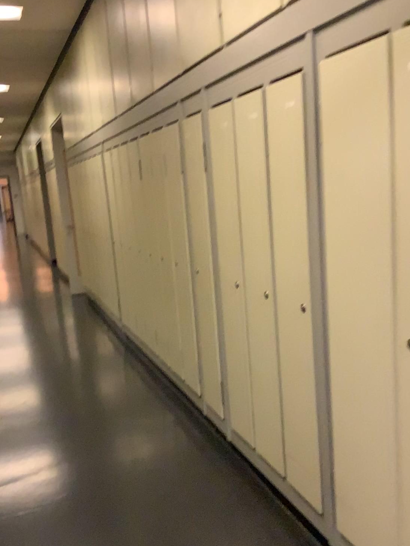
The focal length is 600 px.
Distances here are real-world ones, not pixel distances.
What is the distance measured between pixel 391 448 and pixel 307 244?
0.72 m

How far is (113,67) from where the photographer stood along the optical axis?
4.67 meters

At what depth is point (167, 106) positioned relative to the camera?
3520mm

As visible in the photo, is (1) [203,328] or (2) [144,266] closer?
(1) [203,328]

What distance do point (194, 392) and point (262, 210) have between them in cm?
162

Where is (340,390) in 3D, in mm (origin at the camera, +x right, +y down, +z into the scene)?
(459, 396, 2004)

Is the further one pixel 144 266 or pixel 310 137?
pixel 144 266

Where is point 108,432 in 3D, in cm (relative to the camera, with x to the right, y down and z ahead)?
(-57, 94, 346)

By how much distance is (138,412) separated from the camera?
3.74 m

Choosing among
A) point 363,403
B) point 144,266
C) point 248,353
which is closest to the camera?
point 363,403

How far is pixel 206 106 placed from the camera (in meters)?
2.92

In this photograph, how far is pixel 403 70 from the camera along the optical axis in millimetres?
1505

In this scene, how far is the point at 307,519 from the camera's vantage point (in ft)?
7.75

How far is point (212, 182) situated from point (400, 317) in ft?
4.93

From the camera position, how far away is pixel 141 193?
4.38 meters

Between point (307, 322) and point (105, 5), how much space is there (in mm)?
3663

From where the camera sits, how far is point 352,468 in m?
1.98

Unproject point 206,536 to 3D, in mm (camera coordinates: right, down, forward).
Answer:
(5, 1070, 2381)

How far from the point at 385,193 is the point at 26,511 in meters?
2.09

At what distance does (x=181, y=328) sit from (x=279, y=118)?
1.86 meters

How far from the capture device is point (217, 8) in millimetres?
2578

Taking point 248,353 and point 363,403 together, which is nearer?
point 363,403

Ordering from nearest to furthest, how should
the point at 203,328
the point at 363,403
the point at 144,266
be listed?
the point at 363,403
the point at 203,328
the point at 144,266
